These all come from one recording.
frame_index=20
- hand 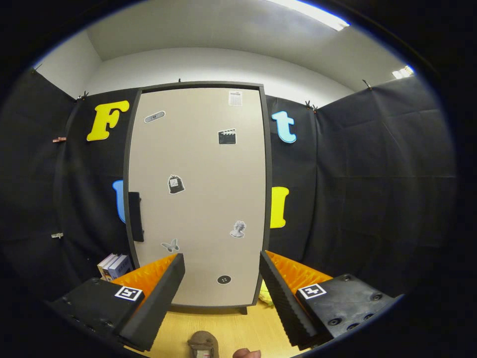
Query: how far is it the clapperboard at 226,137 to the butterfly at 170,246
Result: Approx. 346 mm.
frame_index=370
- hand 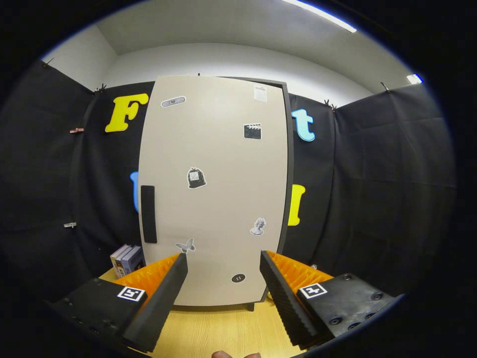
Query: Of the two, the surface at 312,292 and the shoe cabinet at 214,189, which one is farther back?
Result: The shoe cabinet at 214,189.
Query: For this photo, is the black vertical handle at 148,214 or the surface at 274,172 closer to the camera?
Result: The black vertical handle at 148,214.
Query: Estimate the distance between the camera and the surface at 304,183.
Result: Approx. 1064 mm.
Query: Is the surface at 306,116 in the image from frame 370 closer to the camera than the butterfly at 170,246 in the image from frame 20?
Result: No.
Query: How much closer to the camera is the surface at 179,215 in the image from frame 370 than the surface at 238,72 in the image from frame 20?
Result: 763 mm.
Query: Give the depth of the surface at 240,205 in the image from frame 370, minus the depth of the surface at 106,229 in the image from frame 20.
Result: -304 mm.
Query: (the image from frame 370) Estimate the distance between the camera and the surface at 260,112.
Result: Approx. 392 mm.
